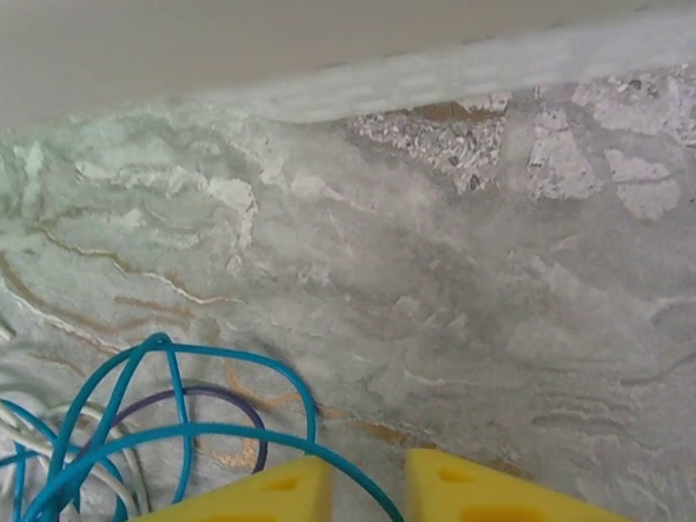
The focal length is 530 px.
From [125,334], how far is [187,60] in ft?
0.234

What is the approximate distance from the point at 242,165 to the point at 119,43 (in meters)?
0.050

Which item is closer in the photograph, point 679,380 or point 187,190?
point 679,380

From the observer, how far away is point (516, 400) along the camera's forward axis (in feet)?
0.352

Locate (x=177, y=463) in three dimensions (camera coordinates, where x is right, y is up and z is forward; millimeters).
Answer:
(-40, -48, 124)

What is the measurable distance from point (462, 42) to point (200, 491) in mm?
120

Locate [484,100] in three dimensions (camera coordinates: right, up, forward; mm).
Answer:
(30, 36, 117)

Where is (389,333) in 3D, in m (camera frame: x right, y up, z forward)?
(0.009, -0.016, 0.116)

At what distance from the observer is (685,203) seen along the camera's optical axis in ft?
0.342

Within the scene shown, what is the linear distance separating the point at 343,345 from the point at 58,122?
99 millimetres

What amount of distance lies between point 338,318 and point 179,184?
53 mm

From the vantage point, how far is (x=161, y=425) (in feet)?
0.414

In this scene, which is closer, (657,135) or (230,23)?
(657,135)

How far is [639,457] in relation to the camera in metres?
0.100

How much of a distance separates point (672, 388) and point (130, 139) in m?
0.138

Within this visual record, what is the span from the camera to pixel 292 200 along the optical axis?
125mm

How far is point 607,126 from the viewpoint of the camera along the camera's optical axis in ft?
0.360

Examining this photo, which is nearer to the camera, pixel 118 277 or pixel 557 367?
pixel 557 367

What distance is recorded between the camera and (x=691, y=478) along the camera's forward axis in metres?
0.098

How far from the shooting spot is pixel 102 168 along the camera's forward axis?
5.50 inches

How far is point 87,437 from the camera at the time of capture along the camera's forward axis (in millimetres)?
130
